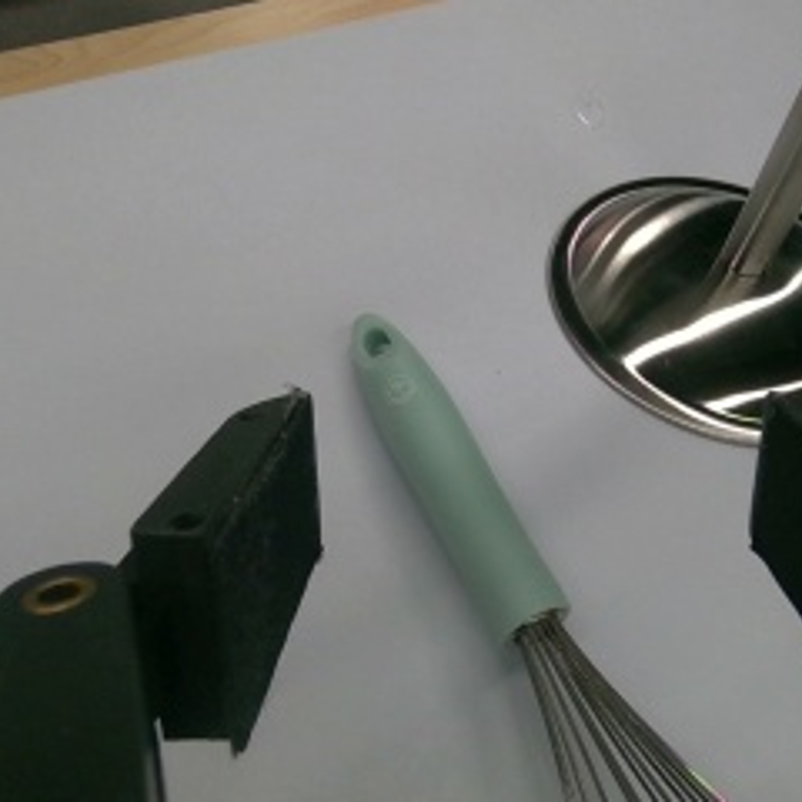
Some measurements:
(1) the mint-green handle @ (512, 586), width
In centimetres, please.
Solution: 2.2 cm
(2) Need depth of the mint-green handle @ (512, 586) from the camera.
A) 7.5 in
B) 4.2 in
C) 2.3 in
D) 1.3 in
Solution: A) 7.5 in
